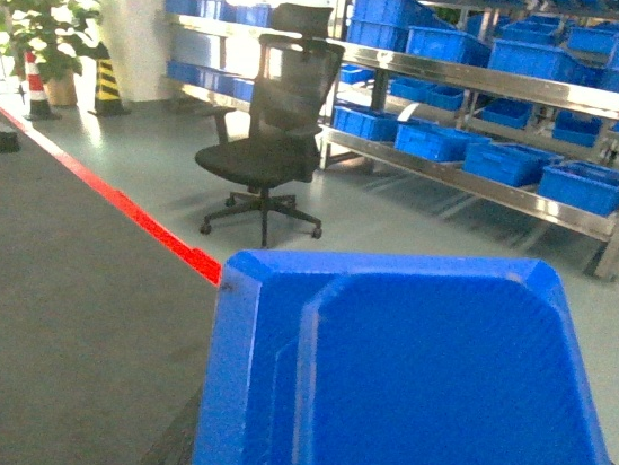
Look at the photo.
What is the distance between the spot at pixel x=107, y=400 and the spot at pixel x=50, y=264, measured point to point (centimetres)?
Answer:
29.0 cm
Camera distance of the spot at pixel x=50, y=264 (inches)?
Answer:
Roughly 25.1 in.
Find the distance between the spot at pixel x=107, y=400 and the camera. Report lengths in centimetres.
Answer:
I'd estimate 43.2 cm.
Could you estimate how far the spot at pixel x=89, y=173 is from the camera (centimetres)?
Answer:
I'd estimate 94.9 cm.
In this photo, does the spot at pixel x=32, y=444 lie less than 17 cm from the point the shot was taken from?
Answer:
no
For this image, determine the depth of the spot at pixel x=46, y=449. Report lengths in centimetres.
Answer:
That's 37.9 cm.
